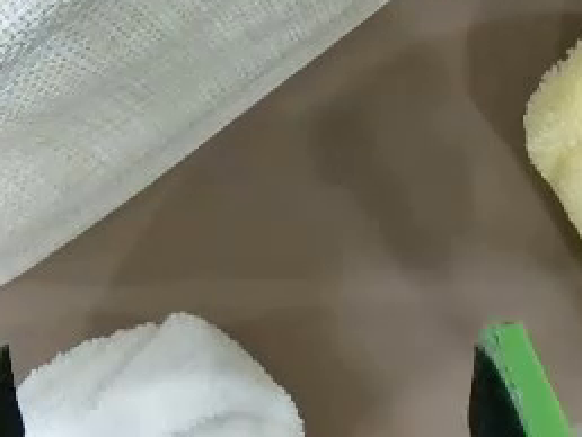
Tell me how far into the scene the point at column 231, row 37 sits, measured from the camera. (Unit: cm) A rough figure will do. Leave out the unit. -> 17
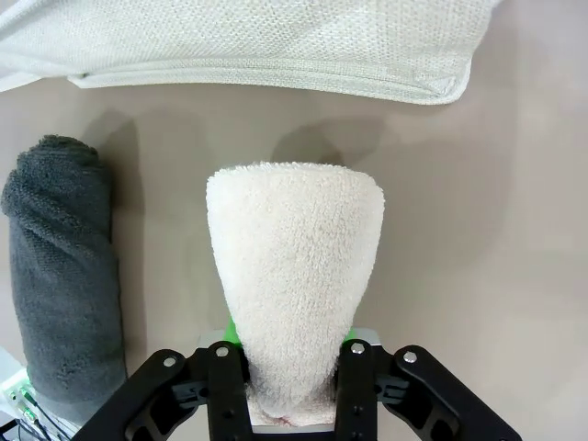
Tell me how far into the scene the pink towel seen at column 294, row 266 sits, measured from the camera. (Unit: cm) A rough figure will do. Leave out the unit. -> 11
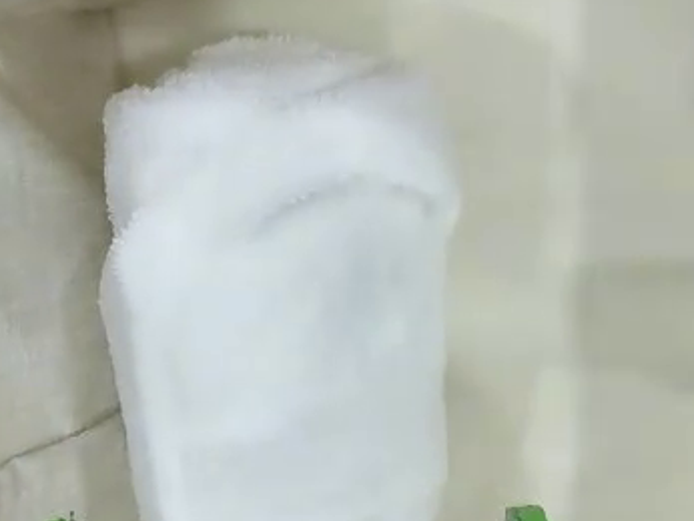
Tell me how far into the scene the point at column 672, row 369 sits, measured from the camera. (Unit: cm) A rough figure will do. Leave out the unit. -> 21
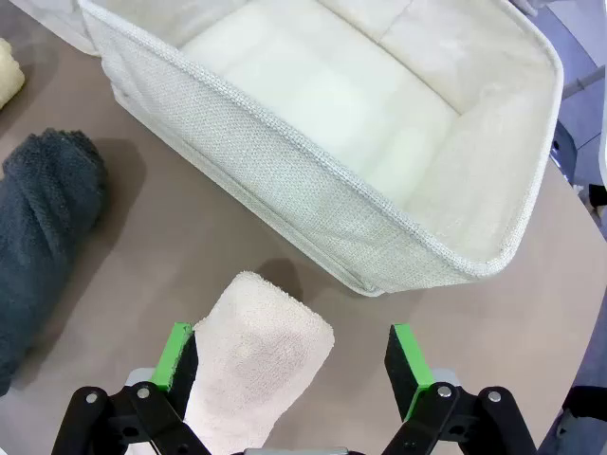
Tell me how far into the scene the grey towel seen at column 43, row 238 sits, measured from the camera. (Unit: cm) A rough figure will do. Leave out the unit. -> 16
